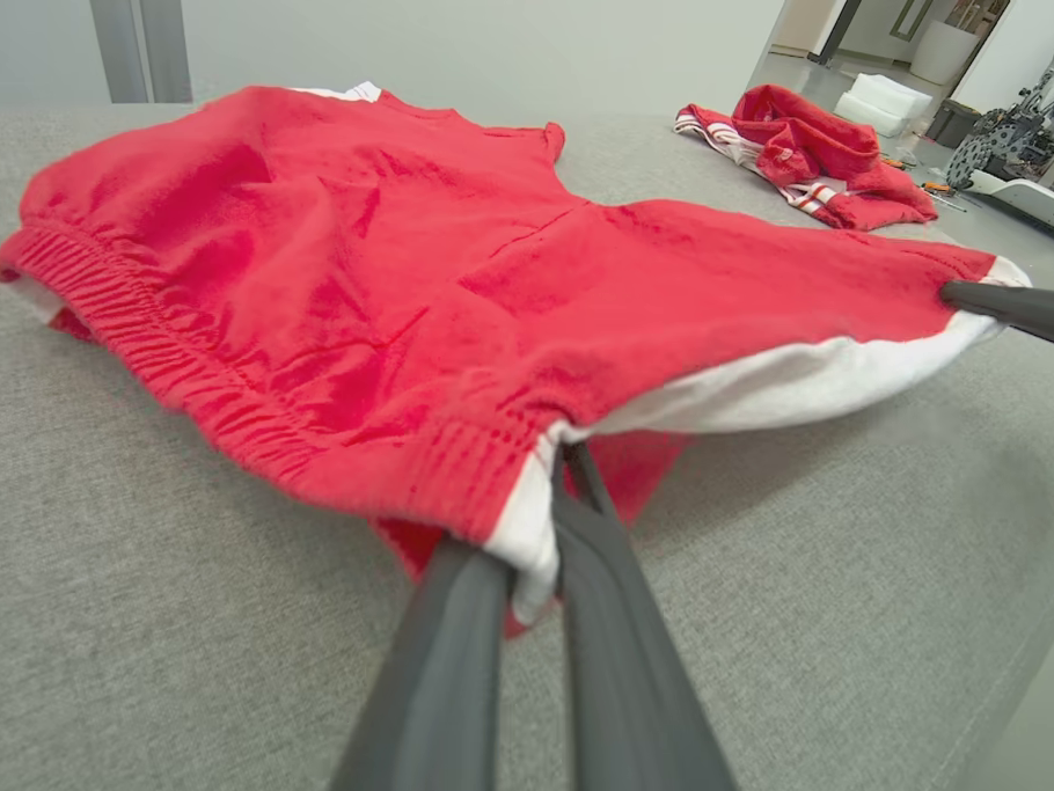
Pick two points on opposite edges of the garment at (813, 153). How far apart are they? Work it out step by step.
Real size ~ 6.8 cm
Edge pixels: (788, 200), (834, 115)
Size in the image = sqrt((834 - 788)**2 + (200 - 115)**2) = 97 px
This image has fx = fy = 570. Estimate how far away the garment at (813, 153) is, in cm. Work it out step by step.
Distance = focal length * real size / size in the image = 570 * 6.8 / 97 = 40.0 cm
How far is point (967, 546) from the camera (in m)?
0.23
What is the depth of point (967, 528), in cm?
23.3
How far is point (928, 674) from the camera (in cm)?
18.3
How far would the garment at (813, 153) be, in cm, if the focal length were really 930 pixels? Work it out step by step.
Distance = focal length * real size / size in the image = 930 * 6.8 / 97 = 65.2 cm
